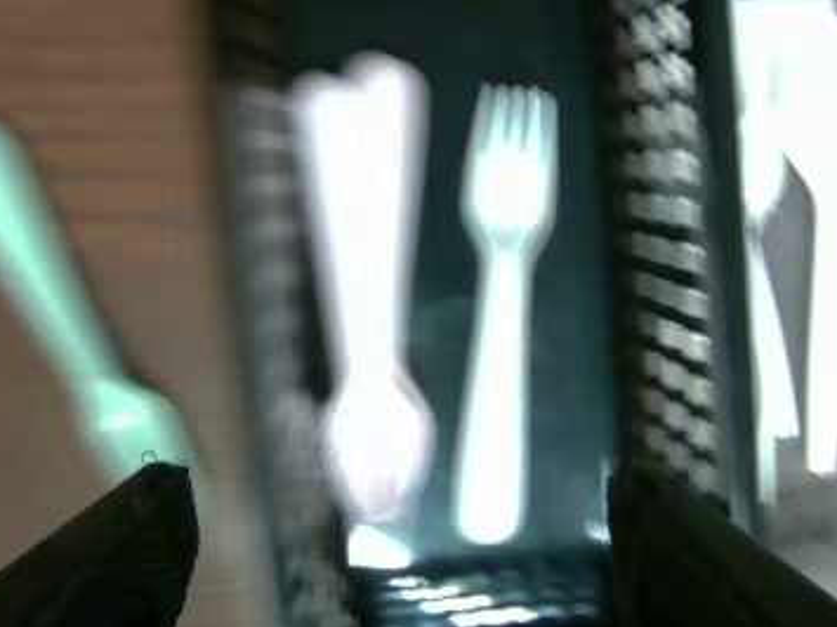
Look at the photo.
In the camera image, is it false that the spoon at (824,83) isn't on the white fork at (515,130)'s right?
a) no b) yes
b) yes

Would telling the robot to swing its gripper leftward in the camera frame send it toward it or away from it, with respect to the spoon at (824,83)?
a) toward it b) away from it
b) away from it

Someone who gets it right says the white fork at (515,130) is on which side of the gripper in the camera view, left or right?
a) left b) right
b) right

